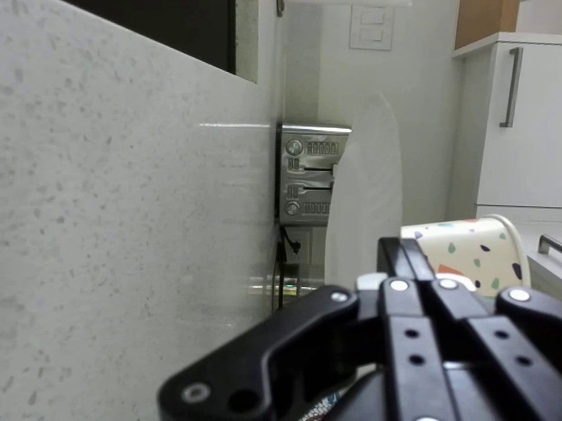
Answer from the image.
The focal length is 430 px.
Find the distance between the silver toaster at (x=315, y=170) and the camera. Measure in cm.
101.2cm
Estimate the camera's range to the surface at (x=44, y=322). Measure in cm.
14.1cm
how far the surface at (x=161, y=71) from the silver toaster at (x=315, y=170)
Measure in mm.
790mm
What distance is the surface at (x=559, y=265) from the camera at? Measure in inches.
27.6in
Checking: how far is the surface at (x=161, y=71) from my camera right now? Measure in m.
0.236m
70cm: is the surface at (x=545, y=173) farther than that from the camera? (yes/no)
yes
